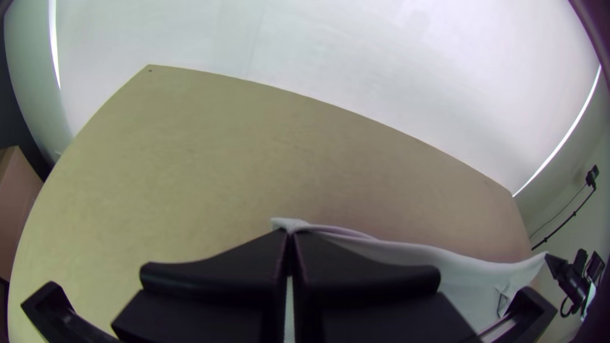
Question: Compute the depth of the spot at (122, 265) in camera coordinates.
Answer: around 136 mm

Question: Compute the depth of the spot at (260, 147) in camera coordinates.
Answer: around 268 mm

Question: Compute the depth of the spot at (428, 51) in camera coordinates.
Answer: around 304 mm

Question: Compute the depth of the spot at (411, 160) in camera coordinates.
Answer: around 363 mm

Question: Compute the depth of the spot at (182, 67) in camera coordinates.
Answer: around 349 mm

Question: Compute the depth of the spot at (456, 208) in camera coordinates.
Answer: around 324 mm

